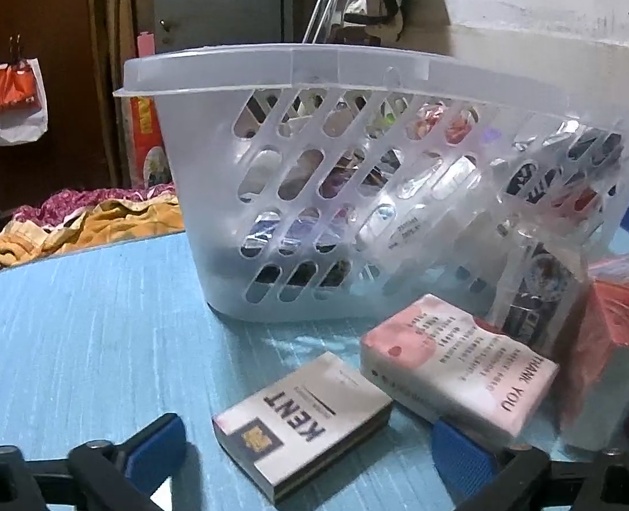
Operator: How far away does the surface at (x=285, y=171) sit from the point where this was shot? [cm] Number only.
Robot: 16.1
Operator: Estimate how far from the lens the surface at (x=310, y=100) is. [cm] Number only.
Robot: 14.5
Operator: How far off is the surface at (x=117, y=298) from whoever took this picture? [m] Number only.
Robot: 0.220
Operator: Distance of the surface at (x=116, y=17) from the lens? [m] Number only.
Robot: 1.904
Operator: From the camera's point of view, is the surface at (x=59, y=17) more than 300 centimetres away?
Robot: No
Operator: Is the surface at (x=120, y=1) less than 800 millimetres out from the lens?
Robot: No
